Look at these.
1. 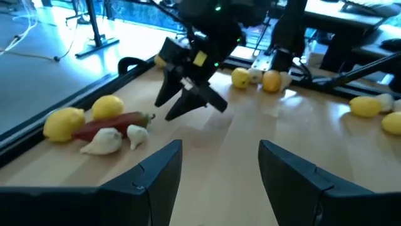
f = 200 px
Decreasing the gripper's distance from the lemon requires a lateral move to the left.
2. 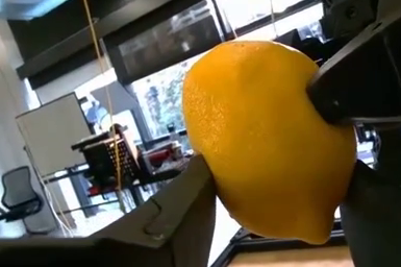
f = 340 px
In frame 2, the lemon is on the right.
